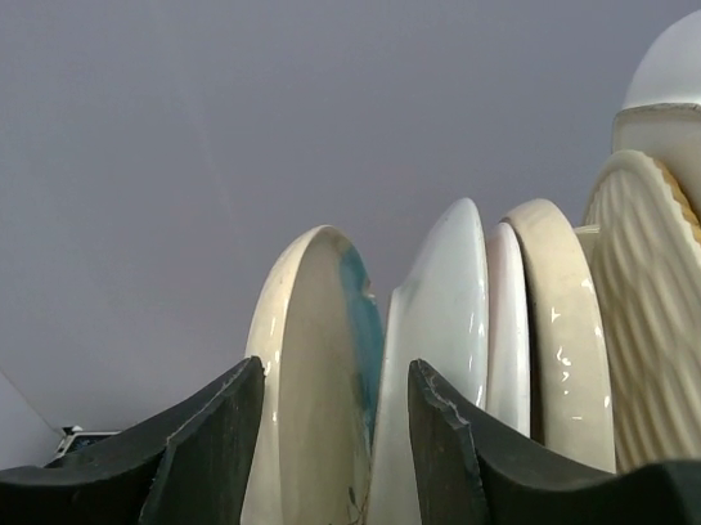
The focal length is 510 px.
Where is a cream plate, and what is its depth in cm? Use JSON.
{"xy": [576, 395], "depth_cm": 13.4}
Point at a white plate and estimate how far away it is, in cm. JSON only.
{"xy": [308, 453], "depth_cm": 17.9}
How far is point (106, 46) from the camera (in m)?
0.412
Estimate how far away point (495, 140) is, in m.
0.433
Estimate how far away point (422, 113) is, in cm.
42.6
